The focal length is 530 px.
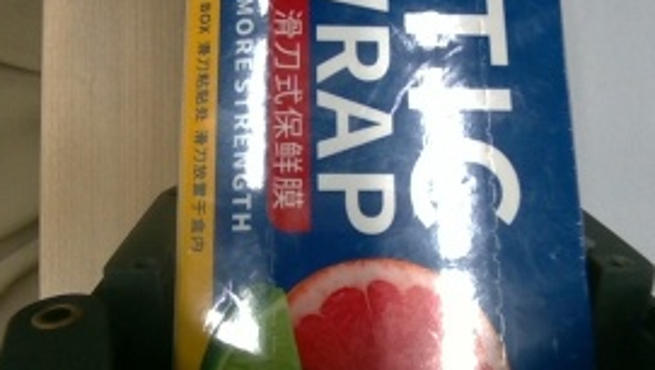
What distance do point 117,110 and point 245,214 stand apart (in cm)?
12.4

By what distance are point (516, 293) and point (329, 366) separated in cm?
2.8

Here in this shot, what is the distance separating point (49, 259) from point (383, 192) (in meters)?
0.143

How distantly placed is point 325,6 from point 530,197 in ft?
0.138

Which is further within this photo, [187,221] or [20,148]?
[20,148]

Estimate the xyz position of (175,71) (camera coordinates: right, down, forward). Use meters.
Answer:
(-0.053, -0.039, 0.182)

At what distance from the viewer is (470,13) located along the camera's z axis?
0.082 m

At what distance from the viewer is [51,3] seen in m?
0.183

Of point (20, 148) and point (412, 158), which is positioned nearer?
point (412, 158)

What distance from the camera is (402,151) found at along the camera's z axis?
77 mm

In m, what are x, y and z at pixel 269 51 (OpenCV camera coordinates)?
(-0.009, -0.020, 0.080)

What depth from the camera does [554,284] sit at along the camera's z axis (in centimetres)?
7.5

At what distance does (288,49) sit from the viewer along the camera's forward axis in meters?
0.080

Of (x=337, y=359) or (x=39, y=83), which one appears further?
(x=39, y=83)

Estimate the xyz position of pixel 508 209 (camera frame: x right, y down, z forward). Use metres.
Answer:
(0.026, 0.004, 0.076)

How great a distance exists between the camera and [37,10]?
189 millimetres

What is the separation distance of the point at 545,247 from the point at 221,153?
4.9 centimetres

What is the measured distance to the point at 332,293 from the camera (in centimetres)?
7.3

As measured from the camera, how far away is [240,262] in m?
0.074

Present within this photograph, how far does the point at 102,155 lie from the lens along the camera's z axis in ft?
0.583
